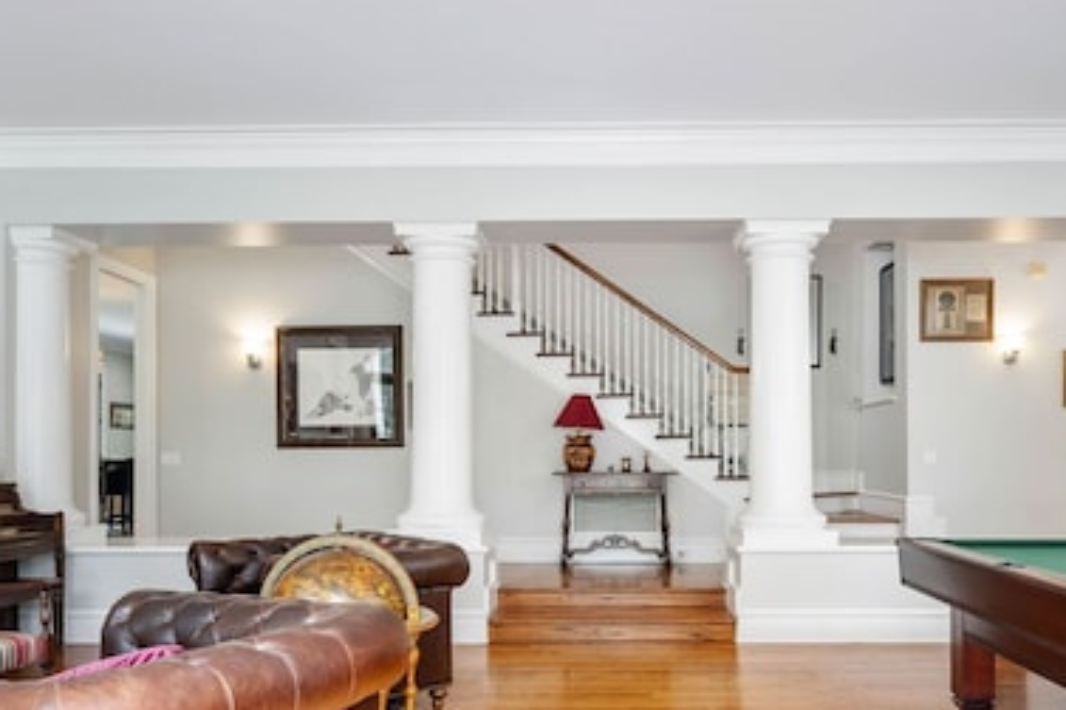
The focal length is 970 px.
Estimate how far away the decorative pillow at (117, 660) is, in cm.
231.7
